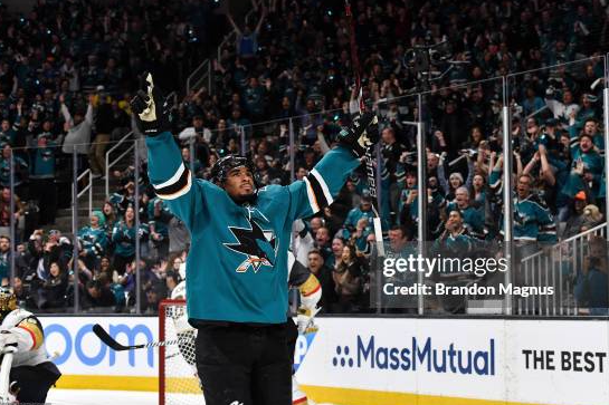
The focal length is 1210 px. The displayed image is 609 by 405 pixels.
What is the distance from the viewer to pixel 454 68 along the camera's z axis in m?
12.6

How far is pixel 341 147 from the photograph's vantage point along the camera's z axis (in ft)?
15.9

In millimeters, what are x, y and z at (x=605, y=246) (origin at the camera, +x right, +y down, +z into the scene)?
(1985, 288, 7963)

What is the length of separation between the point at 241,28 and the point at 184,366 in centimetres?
1226

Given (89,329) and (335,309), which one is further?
(89,329)

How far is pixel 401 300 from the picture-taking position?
31.2 ft

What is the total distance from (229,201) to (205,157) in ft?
21.7

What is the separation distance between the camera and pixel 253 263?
449 cm

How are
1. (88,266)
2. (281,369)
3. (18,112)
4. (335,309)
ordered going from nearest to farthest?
(281,369) → (335,309) → (88,266) → (18,112)

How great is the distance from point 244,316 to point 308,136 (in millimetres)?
5907

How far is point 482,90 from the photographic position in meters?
8.94

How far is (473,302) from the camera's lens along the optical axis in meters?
9.00

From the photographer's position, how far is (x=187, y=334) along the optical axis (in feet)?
26.1

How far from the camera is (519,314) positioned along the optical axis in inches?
340

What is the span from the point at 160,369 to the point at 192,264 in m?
3.72

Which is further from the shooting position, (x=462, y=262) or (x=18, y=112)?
(x=18, y=112)

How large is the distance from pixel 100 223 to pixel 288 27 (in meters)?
6.03

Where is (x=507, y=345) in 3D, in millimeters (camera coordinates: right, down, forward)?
(1463, 1029, 8678)

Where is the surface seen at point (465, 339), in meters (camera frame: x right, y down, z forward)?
(1.20, 1.03, 9.01)

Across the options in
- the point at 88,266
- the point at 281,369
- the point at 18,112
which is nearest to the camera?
the point at 281,369

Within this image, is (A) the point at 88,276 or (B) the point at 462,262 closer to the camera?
(B) the point at 462,262

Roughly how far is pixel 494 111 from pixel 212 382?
5.00 meters

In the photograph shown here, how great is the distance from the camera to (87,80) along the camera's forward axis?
18.2 metres
